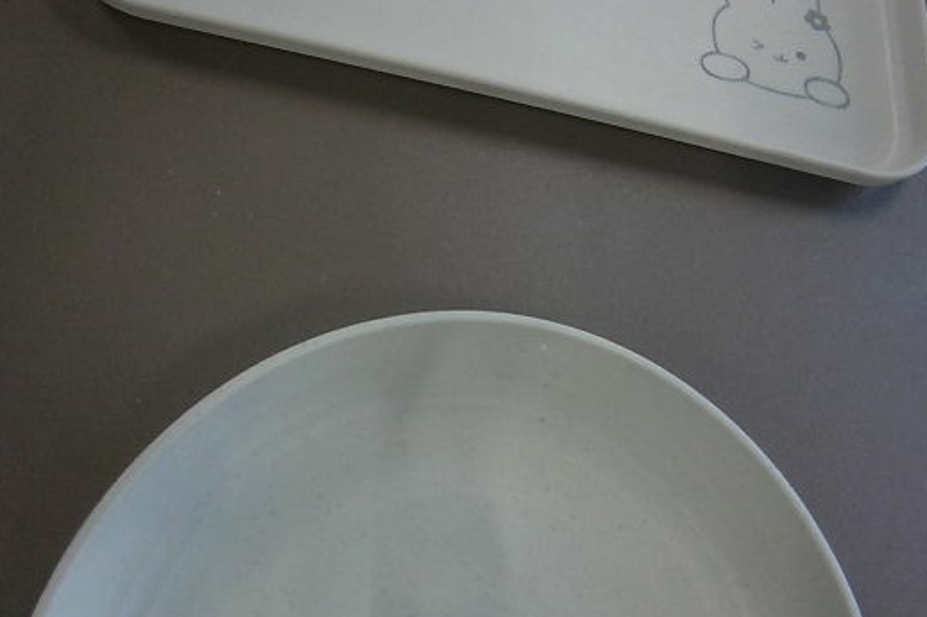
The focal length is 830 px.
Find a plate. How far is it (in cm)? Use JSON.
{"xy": [476, 476], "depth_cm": 22.4}
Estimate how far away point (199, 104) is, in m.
0.25
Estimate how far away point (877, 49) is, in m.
0.33
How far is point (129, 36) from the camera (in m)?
0.26
